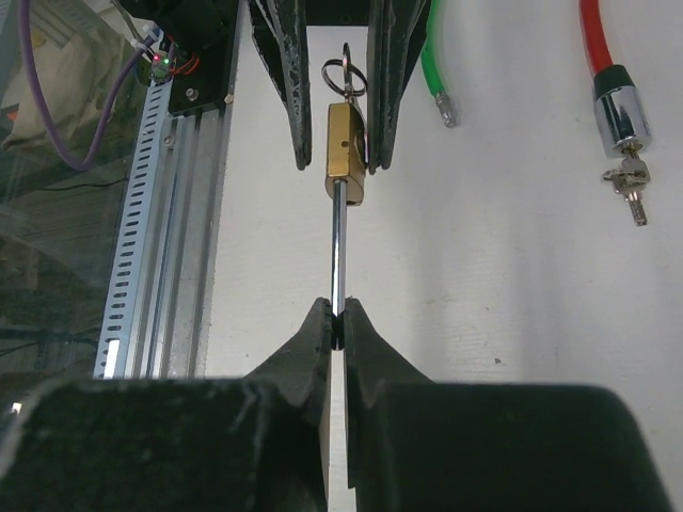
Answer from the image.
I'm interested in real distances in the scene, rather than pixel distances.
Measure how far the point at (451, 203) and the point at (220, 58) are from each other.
Approx. 307 mm.
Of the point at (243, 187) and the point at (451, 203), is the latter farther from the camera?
No.
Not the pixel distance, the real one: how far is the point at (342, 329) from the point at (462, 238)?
Approx. 216 mm.
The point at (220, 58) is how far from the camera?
Approx. 446 mm.
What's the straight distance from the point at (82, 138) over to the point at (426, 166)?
Approx. 725 mm.
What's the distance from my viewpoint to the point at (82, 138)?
Approx. 772 mm.
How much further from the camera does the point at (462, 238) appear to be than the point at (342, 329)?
Approx. 194 mm.
